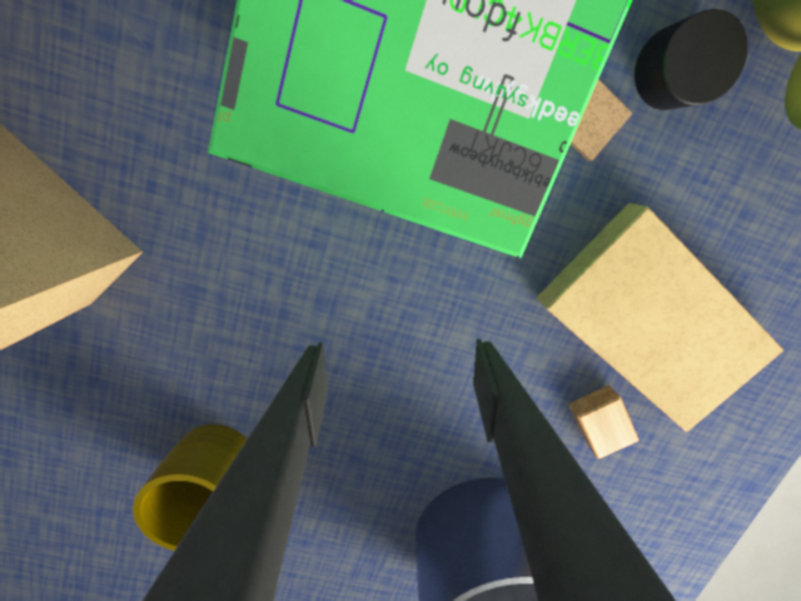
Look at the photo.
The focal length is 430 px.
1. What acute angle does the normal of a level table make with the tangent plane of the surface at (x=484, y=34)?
around 90°
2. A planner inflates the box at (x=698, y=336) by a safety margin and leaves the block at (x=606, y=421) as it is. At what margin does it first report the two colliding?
around 9 mm
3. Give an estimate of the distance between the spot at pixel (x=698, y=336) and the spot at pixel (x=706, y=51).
around 132 mm
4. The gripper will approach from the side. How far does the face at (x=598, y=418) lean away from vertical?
around 90°
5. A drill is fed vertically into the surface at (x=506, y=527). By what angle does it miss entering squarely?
around 89°
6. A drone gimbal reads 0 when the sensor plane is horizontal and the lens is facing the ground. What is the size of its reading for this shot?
around 19°
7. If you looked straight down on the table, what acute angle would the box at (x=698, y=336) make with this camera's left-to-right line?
around 40°
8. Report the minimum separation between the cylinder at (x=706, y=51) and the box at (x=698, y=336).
around 44 mm
